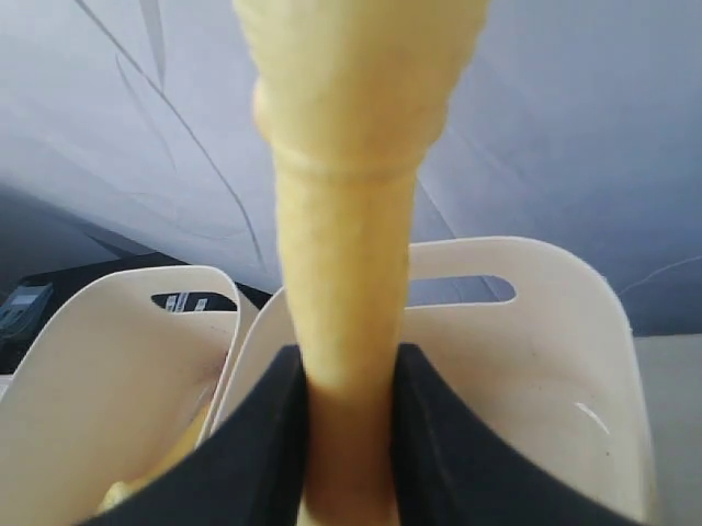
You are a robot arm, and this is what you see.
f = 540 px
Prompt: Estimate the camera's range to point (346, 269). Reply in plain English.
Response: I'd estimate 86 mm.

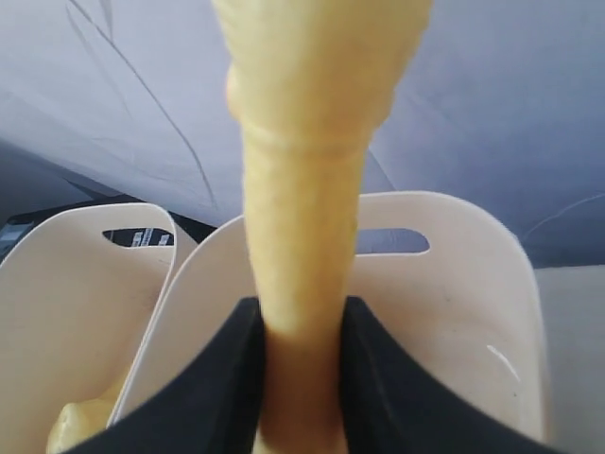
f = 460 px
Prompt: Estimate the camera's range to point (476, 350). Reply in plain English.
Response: I'd estimate 291 mm.

